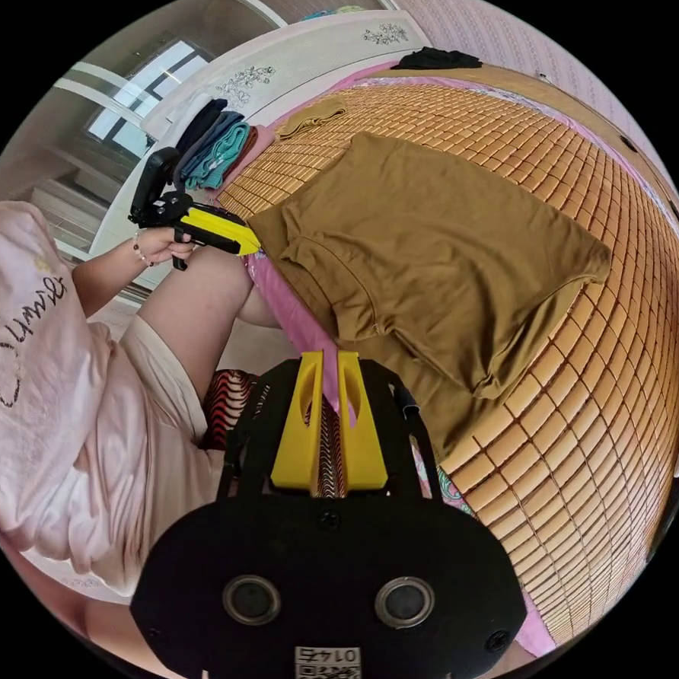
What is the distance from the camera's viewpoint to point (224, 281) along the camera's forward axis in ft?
1.145

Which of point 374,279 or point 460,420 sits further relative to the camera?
point 374,279

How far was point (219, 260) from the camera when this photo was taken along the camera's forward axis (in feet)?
1.144

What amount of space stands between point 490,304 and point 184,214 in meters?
0.356

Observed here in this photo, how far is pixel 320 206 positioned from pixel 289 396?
295 millimetres

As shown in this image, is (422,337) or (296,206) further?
(296,206)

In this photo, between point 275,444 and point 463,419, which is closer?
point 275,444

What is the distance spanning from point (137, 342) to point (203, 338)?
10.7 centimetres

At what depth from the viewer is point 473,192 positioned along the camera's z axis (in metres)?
0.194

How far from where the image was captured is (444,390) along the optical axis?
0.158m

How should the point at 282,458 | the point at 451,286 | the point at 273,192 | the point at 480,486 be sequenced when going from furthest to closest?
the point at 273,192, the point at 451,286, the point at 480,486, the point at 282,458

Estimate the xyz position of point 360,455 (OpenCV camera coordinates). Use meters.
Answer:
(0.007, 0.038, 0.063)

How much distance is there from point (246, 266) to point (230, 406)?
0.258 meters

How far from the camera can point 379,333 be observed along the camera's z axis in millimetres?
193

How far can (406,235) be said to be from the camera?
21.1 cm

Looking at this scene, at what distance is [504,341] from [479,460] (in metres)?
0.098

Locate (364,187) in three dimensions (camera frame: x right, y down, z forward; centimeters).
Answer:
(3.7, -21.5, 25.9)

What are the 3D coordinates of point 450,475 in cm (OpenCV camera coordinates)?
(9.3, 11.0, 14.1)

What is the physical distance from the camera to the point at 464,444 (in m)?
0.143

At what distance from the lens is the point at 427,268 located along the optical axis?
19.3 cm

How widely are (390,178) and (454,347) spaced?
246mm

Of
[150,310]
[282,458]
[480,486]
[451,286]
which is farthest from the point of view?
[150,310]

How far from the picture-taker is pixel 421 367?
0.171 meters
